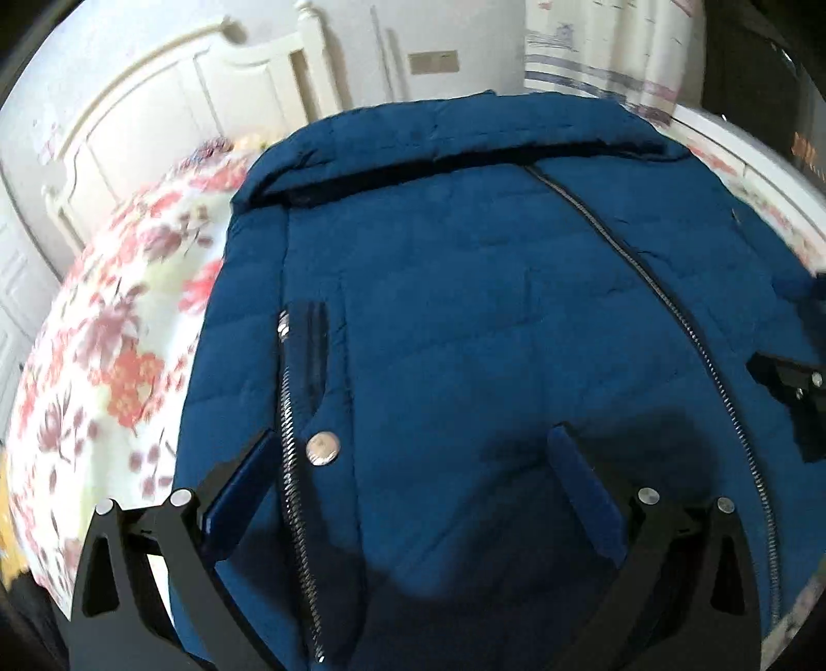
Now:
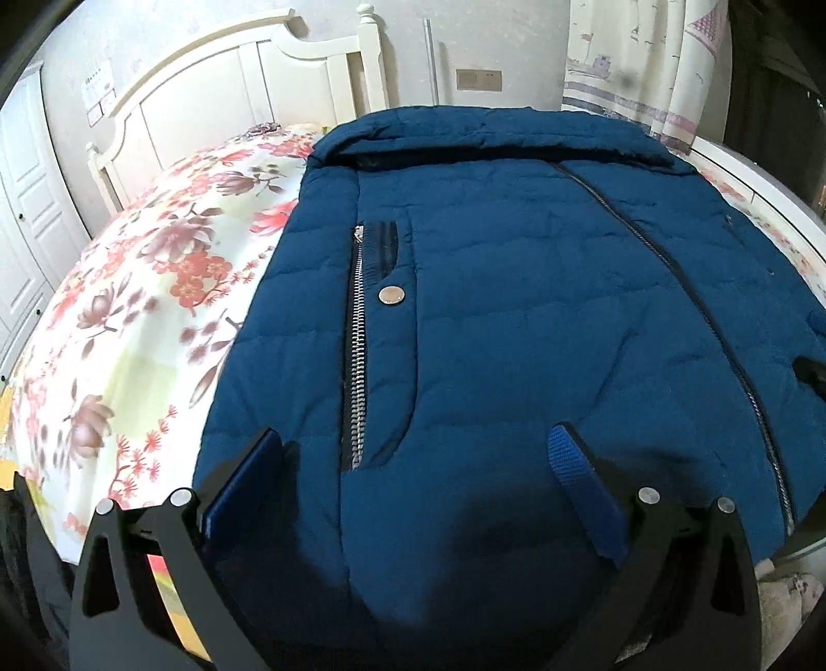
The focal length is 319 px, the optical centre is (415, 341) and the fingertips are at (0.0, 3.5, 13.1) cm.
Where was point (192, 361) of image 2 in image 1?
[145, 496]
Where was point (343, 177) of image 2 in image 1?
[270, 225]
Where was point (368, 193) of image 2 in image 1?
[297, 251]
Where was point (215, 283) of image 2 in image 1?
[150, 389]
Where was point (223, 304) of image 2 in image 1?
[161, 421]
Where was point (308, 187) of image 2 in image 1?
[232, 245]
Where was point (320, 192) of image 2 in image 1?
[244, 253]
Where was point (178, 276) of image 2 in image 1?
[111, 389]
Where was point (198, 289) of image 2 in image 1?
[134, 401]
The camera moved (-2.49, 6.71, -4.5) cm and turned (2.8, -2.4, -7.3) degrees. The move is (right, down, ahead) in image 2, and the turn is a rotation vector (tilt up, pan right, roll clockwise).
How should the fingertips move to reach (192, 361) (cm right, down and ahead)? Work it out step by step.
Same point in image 1: (145, 496)
Lens distortion: too large to triangulate
Depth by eye: about 16.9 cm
Right of the camera: about -14.4 cm
Down from the camera: about 1.3 cm
From the fingertips = (right, down, depth) - fingertips = (-14.4, 1.3, 16.9) - (0.0, 3.5, 13.1) = (-14.4, -2.2, 3.8) cm
Would closing now pinch that exact spot? no
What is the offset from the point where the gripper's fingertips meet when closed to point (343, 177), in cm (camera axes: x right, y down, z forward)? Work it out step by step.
Same point in image 1: (270, 225)
Lens distortion: too large to triangulate
Depth by eye: about 28.3 cm
Right of the camera: about -7.2 cm
Down from the camera: about -16.4 cm
From the fingertips = (right, down, depth) - fingertips = (-7.2, -16.4, 28.3) - (0.0, 3.5, 13.1) = (-7.2, -19.9, 15.2) cm
Would closing now pinch that exact spot? no
